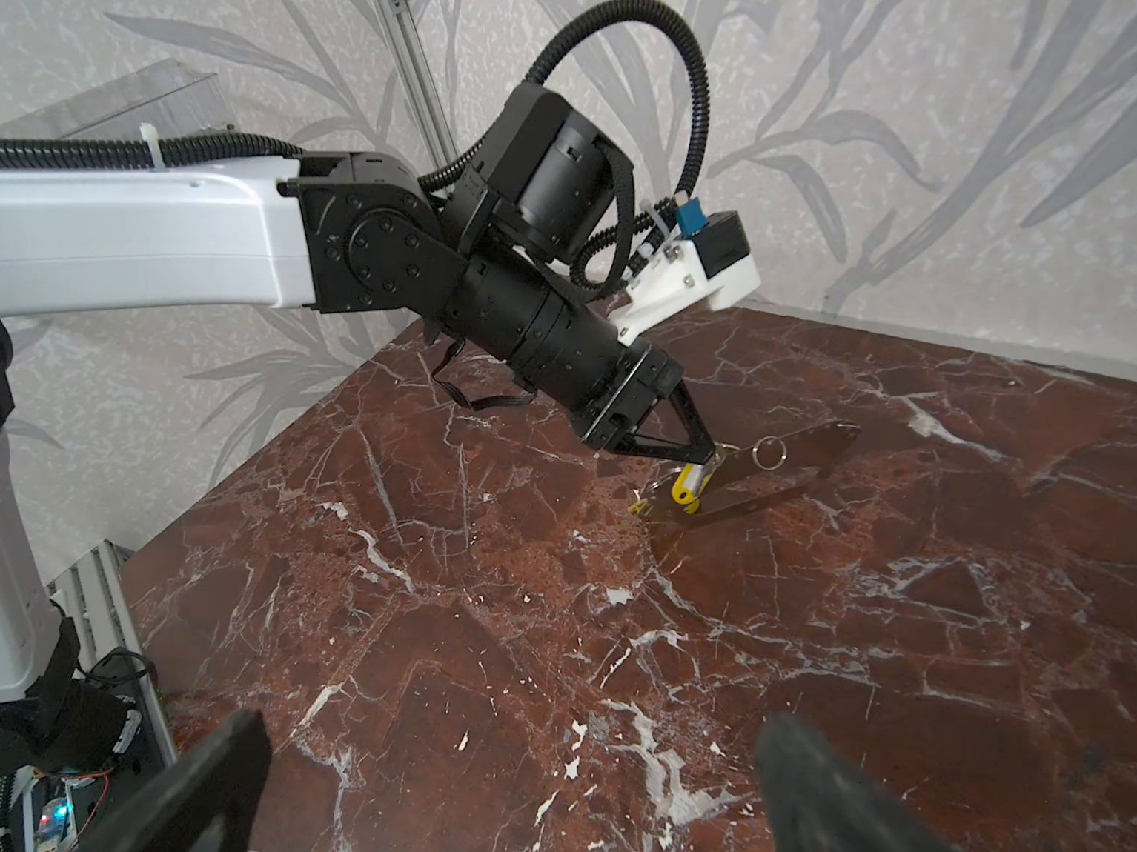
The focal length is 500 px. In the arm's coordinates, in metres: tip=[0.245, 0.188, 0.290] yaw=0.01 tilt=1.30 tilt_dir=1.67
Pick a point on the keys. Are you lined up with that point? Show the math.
Keys: pixel (685, 487)
Spot straight below the gripper: below the image
Offset right in the image ≈ 0.078 m
Offset up in the image ≈ 0.209 m
Image right, in the arm's axes = (cos(yaw), sin(yaw)) = (cos(0.01), sin(0.01)) = (1.000, 0.010)
Image up, in the arm's axes = (-sin(yaw), cos(yaw)) = (-0.010, 1.000)
Move = offset right × image right + offset up × image up = 0.078 × (1.000, 0.010) + 0.209 × (-0.010, 1.000) = (0.076, 0.210) m
New position = tip + move = (0.245, 0.188) + (0.076, 0.210) = (0.321, 0.398) m
Distance to move = √(0.076² + 0.210²) = 0.223 m
Lined up (within 0.02 m)? 0.223 ≥ 0.02, so no
